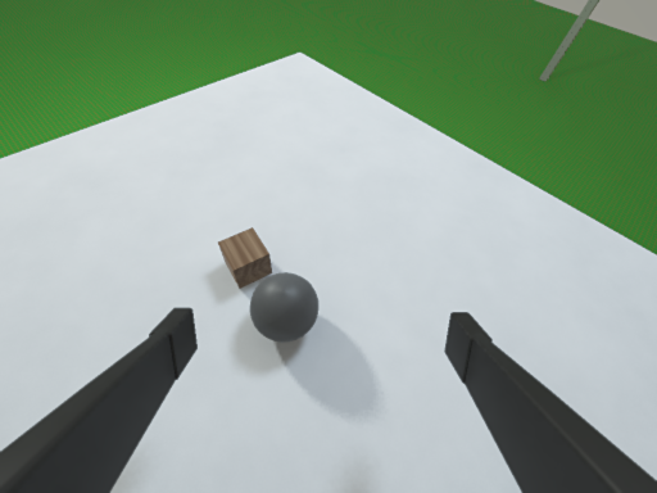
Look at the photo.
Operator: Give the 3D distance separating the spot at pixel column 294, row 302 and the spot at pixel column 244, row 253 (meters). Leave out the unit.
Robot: 0.057
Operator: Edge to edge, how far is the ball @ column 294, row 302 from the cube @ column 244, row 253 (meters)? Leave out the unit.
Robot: 0.016
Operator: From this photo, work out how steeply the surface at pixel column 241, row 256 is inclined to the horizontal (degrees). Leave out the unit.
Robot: 0
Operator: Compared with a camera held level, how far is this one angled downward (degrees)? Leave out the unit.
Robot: 55
